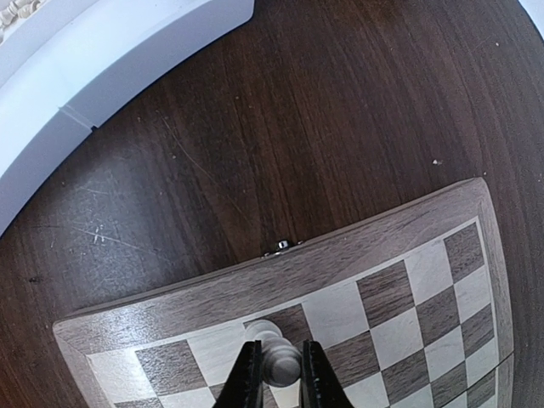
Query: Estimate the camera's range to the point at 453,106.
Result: 18.8 cm
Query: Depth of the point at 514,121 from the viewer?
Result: 19.8 cm
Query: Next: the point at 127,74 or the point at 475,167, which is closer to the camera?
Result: The point at 127,74
